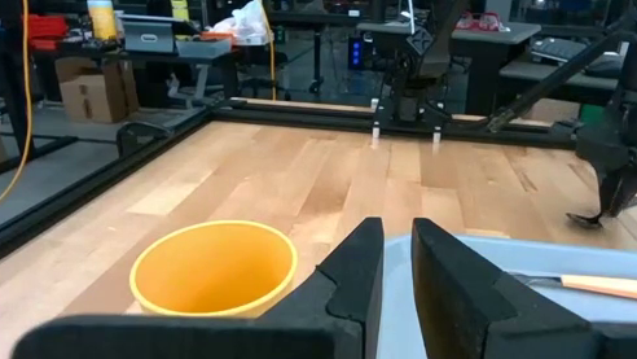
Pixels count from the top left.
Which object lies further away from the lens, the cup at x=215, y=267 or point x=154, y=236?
point x=154, y=236

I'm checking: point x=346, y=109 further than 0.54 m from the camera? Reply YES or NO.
YES

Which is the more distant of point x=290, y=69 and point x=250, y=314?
point x=290, y=69

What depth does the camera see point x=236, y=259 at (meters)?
0.257 m

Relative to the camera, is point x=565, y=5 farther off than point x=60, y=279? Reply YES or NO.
YES

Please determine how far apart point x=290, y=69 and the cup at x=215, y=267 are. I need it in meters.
3.308 m

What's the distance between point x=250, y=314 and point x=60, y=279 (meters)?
0.263 m

